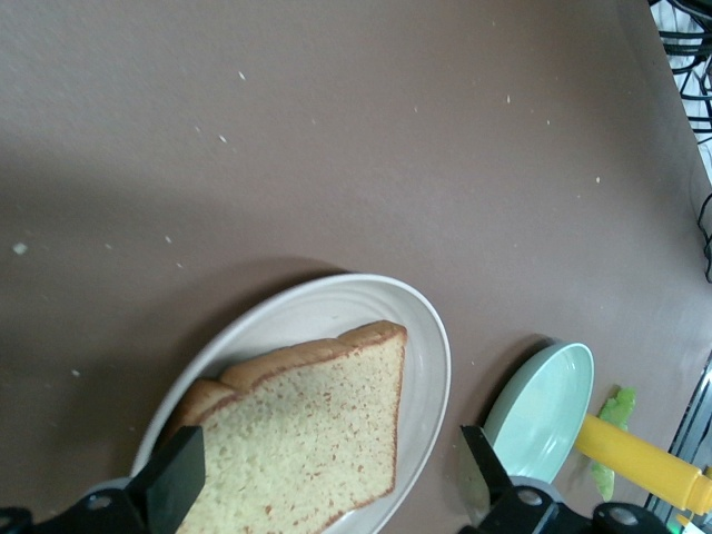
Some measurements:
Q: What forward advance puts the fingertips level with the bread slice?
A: Depth-wise, along the approach, the bread slice lies in front of the fingers by 5.1 cm.
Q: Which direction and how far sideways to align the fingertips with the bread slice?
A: Seen from the wrist camera, the bread slice is offset from the fingertips by 1.9 cm to the left.
